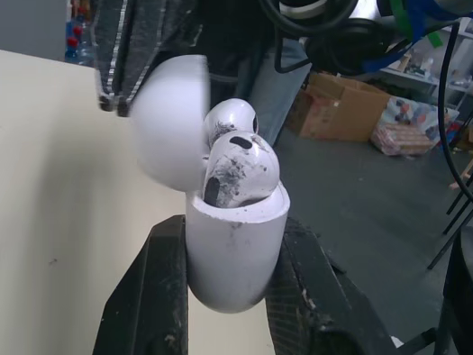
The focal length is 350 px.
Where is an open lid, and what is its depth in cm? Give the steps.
Location: (167, 124)
Opposite edges: (166, 185), (170, 59)
Apparent size = √((170 − 166)² + (185 − 59)²) = 126 px
True size ≈ 2.7 cm
Depth = focal length × true size / apparent size = 350 × 2.7 / 126 = 7.5 cm
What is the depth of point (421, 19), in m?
0.208
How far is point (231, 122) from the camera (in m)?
0.072
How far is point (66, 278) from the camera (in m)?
0.185
